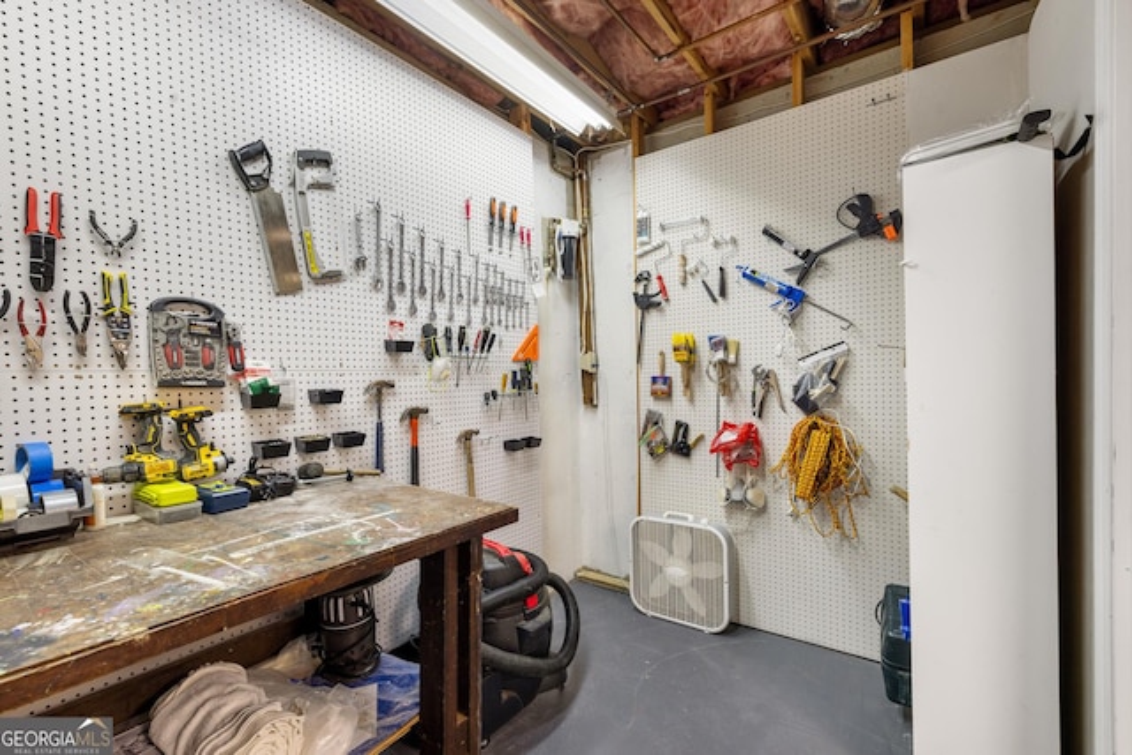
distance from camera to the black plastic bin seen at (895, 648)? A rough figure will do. The black plastic bin seen at (895, 648) sits about 175 cm away.
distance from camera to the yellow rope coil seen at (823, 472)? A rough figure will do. The yellow rope coil seen at (823, 472) sits about 210 cm away.
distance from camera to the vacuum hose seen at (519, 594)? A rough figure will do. The vacuum hose seen at (519, 594) sits about 182 cm away.
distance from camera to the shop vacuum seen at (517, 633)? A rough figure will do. The shop vacuum seen at (517, 633) sits about 184 cm away.
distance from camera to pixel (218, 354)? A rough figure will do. Pixel (218, 354) sits about 152 cm away.
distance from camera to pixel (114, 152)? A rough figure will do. Pixel (114, 152) sits about 136 cm away.
